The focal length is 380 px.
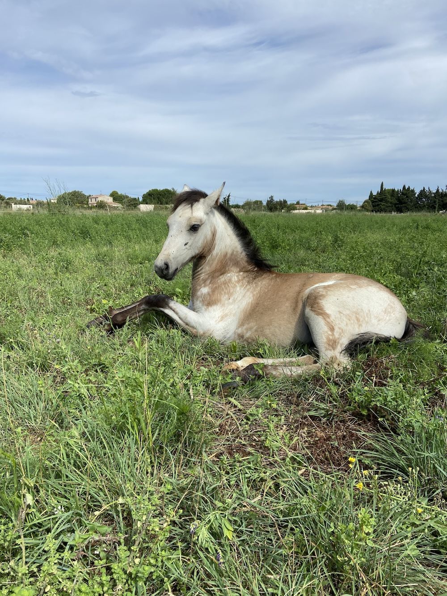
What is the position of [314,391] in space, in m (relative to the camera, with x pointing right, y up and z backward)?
(0.76, -0.78, -3.17)

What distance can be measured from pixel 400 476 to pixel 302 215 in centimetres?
2886

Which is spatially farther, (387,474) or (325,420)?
(325,420)

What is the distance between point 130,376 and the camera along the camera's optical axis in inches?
92.5

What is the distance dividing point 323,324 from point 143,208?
28396 millimetres

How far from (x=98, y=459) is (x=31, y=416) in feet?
2.58

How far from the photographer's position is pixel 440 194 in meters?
70.2

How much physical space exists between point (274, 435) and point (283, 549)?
2.57ft

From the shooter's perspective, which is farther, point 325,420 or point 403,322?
point 403,322

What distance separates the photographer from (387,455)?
8.04 feet

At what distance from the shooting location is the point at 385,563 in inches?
64.7

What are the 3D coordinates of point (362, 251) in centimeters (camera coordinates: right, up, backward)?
(306, 101, -841)

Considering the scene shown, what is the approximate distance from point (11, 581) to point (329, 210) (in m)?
57.1

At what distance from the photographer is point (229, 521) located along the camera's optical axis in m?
1.94

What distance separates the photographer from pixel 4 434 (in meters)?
2.39

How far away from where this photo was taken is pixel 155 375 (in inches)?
109

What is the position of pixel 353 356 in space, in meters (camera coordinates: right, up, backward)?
(1.25, -0.56, -3.66)

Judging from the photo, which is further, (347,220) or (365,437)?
(347,220)

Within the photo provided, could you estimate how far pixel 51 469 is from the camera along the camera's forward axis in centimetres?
213

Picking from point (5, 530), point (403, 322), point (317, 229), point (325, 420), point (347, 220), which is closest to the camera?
point (5, 530)

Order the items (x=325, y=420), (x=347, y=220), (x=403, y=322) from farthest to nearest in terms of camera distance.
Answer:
(x=347, y=220), (x=403, y=322), (x=325, y=420)

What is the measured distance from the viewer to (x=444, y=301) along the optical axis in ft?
15.6

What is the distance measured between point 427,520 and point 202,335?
277cm
